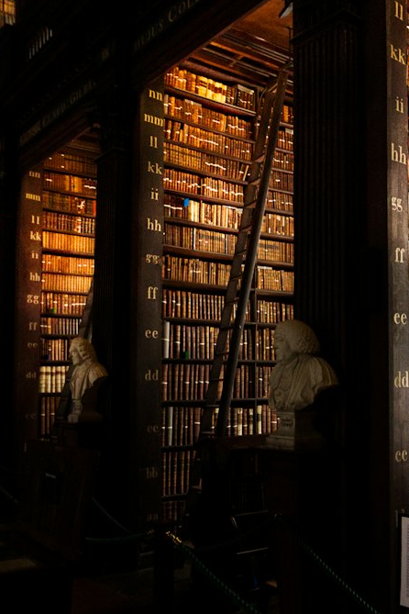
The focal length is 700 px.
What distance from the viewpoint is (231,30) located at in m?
5.61

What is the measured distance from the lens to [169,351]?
17.6ft

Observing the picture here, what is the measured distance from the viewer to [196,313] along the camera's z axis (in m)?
5.56

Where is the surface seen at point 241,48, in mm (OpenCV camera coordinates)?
(320, -2058, 5767)

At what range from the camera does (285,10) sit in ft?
12.2

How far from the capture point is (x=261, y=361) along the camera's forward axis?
5.50 metres

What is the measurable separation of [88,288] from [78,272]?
0.21 m

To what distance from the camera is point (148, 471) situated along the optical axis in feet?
16.7

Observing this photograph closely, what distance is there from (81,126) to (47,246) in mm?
1699

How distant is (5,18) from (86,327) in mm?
6227

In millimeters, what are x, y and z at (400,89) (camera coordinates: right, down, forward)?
(919, -1007, 3250)

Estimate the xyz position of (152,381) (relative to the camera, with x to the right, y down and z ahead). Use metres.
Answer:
(-0.36, 0.55, 5.15)

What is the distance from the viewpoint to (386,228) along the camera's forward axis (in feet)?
10.2

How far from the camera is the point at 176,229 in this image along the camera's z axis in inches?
220

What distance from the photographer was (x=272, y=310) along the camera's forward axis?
5.69 metres
